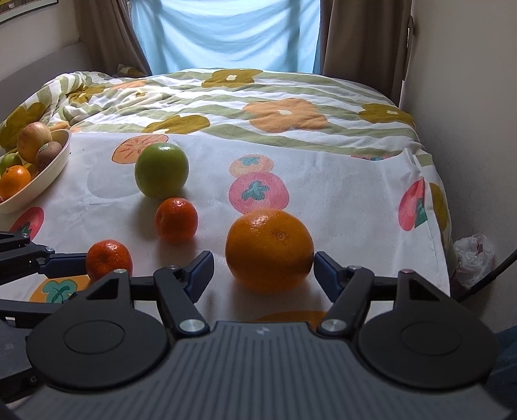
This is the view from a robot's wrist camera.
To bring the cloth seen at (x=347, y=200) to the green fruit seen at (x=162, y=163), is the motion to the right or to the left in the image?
Left.
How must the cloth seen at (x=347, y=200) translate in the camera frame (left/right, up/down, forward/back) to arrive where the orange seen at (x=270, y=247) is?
3.1 inches to the left, 0.9 inches down, 4.0 inches back.
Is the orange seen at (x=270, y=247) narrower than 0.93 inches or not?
No.
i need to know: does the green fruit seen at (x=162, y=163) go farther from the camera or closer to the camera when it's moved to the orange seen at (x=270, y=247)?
Closer.
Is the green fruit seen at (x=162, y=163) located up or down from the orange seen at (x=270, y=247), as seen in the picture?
Up.
